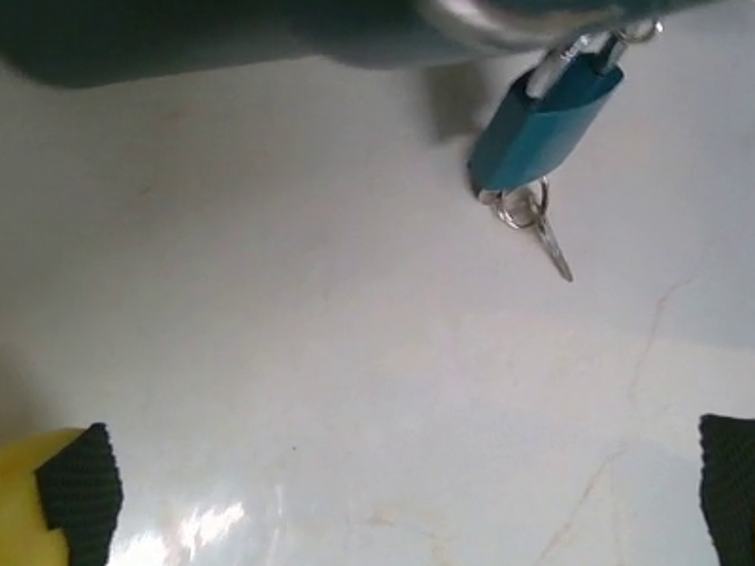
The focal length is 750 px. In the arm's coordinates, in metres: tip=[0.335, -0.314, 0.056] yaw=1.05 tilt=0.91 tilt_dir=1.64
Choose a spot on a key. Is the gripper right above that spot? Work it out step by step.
Key: pixel (521, 208)
Going straight down, the gripper lands at: (239, 409)
Offset right in the image ≈ 0.075 m
Offset up in the image ≈ 0.030 m
Image right, in the arm's axes = (cos(yaw), sin(yaw)) = (cos(1.05), sin(1.05)) = (0.498, 0.867)
Image up, in the arm's axes = (-sin(yaw), cos(yaw)) = (-0.867, 0.498)
Move = offset right × image right + offset up × image up = 0.075 × (0.498, 0.867) + 0.030 × (-0.867, 0.498) = (0.011, 0.080) m
New position = tip + move = (0.335, -0.314) + (0.011, 0.080) = (0.346, -0.234) m
Length of the move = √(0.011² + 0.080²) = 0.081 m
Lined up (within 0.02 m)? 0.081 ≥ 0.02, so no
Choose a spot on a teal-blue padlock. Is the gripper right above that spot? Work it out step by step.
Teal-blue padlock: pixel (548, 114)
Going straight down, the gripper lands at: (239, 409)
Offset right in the image ≈ 0.044 m
Offset up in the image ≈ 0.047 m
Image right, in the arm's axes = (cos(yaw), sin(yaw)) = (cos(1.05), sin(1.05)) = (0.498, 0.867)
Image up, in the arm's axes = (-sin(yaw), cos(yaw)) = (-0.867, 0.498)
Move = offset right × image right + offset up × image up = 0.044 × (0.498, 0.867) + 0.047 × (-0.867, 0.498) = (-0.019, 0.062) m
New position = tip + move = (0.335, -0.314) + (-0.019, 0.062) = (0.316, -0.252) m
Length of the move = √((-0.019)² + 0.062²) = 0.065 m
Lined up (within 0.02 m)? 0.065 ≥ 0.02, so no
